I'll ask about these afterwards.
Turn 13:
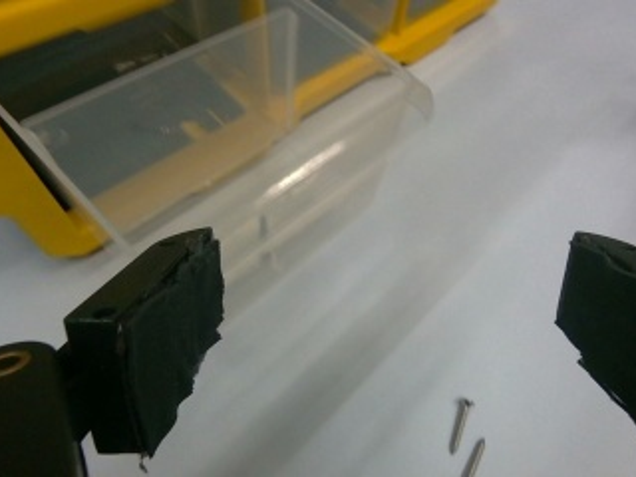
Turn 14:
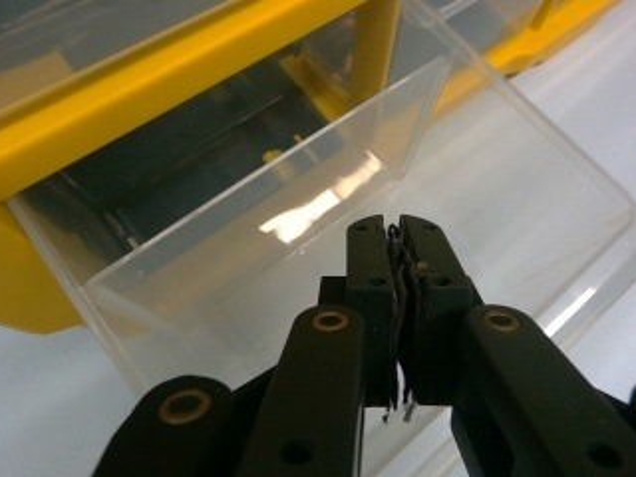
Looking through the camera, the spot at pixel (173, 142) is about 19cm away.
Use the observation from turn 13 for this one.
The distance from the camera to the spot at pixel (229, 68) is 18cm.
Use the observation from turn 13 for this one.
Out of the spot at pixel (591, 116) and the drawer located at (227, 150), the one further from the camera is the spot at pixel (591, 116).
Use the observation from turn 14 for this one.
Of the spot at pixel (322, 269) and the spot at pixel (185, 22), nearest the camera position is the spot at pixel (185, 22).
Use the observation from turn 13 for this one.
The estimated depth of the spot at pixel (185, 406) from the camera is 19cm.
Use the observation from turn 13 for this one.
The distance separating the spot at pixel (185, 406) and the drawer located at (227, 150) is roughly 13cm.
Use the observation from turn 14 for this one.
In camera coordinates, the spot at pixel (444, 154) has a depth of 22cm.
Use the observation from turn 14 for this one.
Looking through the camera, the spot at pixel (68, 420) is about 18cm away.
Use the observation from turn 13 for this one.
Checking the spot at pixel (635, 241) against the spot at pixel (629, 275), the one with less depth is the spot at pixel (629, 275).
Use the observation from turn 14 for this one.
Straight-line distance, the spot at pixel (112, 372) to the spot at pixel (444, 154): 19cm.
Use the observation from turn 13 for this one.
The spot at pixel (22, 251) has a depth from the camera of 23cm.
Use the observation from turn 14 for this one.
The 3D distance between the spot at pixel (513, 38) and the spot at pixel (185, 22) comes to 19cm.
